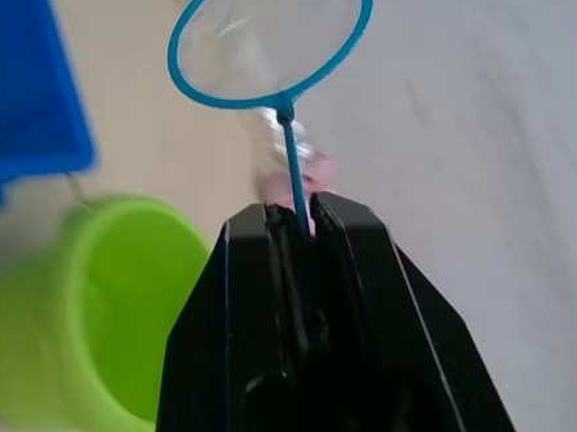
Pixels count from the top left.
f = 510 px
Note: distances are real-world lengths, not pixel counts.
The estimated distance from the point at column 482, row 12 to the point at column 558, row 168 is 185 millimeters.
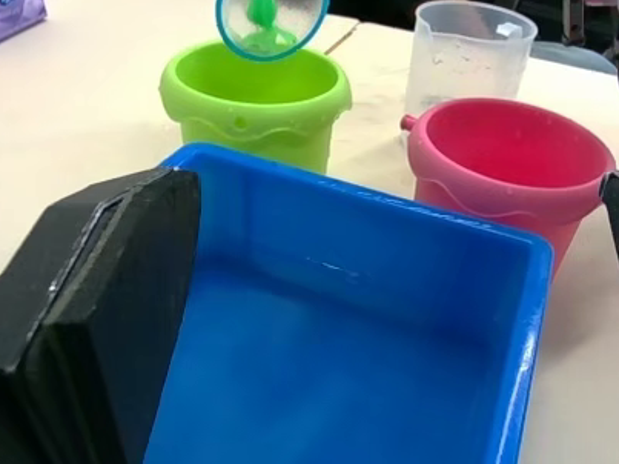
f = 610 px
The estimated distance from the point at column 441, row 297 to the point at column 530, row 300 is 60 millimeters.
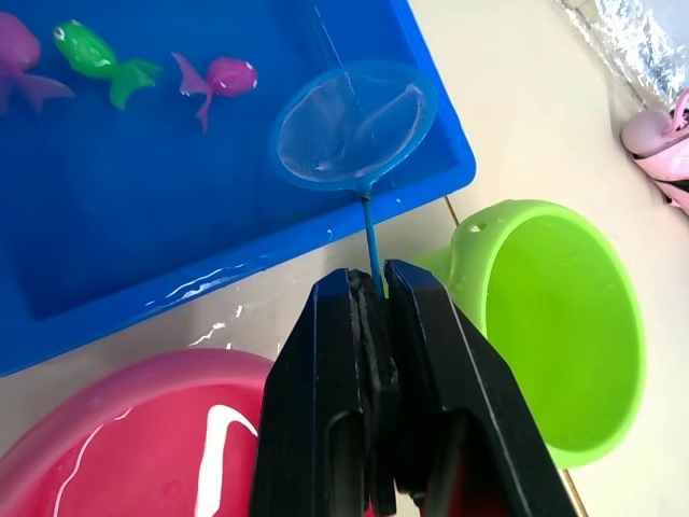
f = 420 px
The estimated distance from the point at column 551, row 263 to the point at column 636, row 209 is 265 millimeters.
